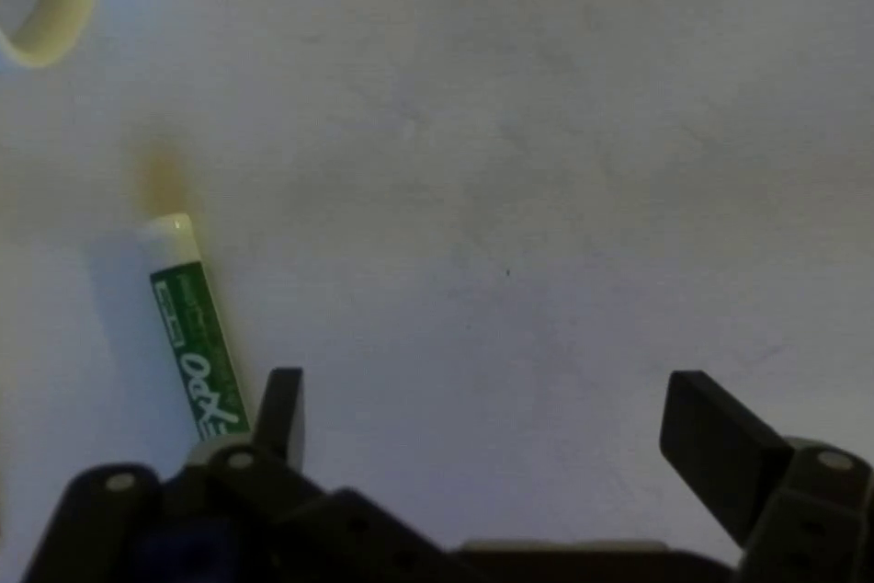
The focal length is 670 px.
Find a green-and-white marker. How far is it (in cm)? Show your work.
Position in the image: (165, 235)
Opposite edges: (168, 334), (218, 319)
Apparent span = √((218 − 168)² + (334 − 319)²) = 52 px
Real span ≈ 1.6 cm
Distance = focal length × real span ÷ apparent span = 670 × 1.6 ÷ 52 = 20.6 cm
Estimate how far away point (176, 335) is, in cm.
21.6
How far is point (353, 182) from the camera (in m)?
0.225
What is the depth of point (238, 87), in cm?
22.7
